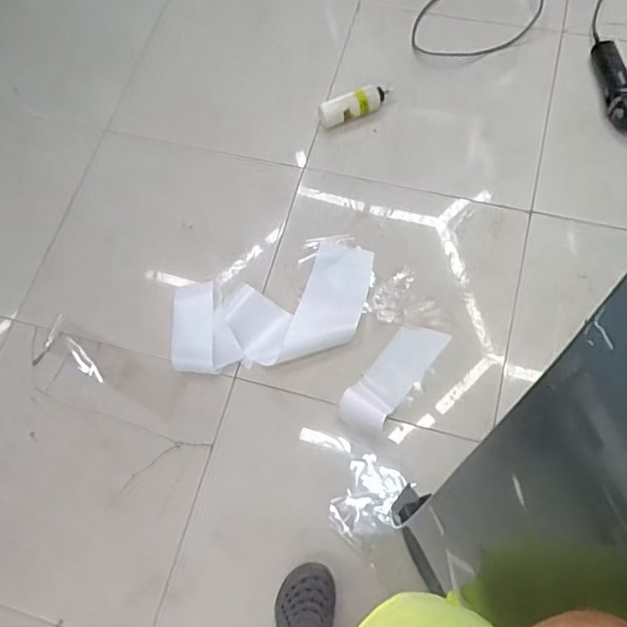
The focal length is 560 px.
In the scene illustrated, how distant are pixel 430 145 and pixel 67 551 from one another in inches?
49.94

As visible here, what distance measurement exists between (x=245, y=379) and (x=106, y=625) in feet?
1.886

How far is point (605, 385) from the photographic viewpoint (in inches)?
7.15

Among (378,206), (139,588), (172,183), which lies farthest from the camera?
(172,183)

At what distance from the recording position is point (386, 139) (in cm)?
142.0

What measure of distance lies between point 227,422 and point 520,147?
3.203 feet

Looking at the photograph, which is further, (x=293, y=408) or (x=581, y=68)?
(x=581, y=68)

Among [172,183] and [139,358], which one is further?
[172,183]

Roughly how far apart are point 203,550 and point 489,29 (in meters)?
1.464

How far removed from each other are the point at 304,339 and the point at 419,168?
0.542 meters

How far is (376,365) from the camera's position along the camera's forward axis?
1.235 metres

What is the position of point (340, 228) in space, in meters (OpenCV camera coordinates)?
(0.064, -0.201, 1.335)

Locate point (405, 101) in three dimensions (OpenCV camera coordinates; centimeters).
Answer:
(23.6, -54.5, 143.9)

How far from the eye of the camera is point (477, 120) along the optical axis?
4.698ft

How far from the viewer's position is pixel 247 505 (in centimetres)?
123.6

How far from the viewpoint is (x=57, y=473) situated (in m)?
1.204

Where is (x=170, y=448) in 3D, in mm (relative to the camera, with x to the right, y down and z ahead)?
(-306, 288, 1198)

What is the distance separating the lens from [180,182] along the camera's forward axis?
4.964 feet

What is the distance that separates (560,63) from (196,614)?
1572 mm

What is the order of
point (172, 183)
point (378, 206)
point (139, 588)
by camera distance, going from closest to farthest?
point (139, 588), point (378, 206), point (172, 183)

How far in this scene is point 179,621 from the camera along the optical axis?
1.172m

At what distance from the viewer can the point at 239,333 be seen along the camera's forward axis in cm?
122.9

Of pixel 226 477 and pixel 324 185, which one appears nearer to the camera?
pixel 226 477
